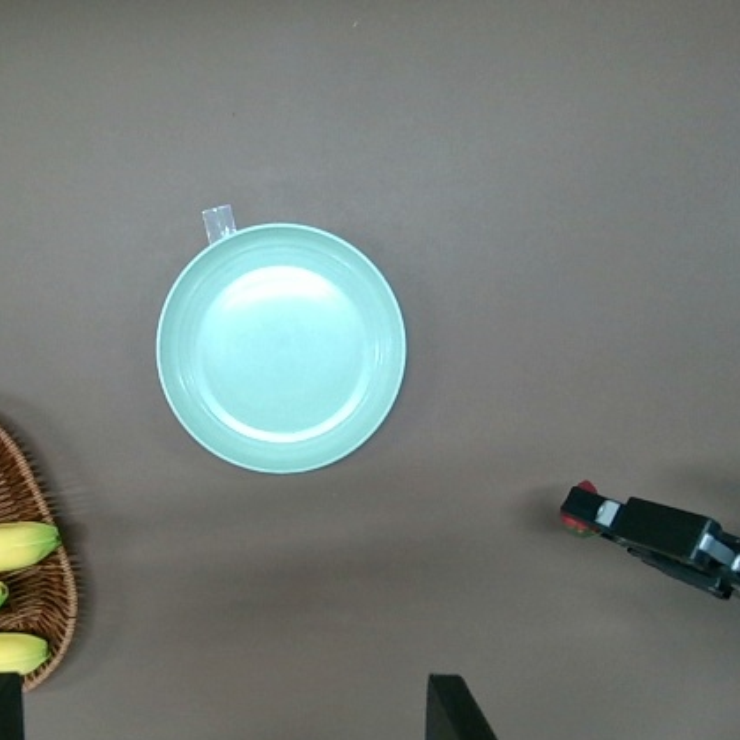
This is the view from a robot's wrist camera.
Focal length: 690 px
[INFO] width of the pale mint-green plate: 8 inches
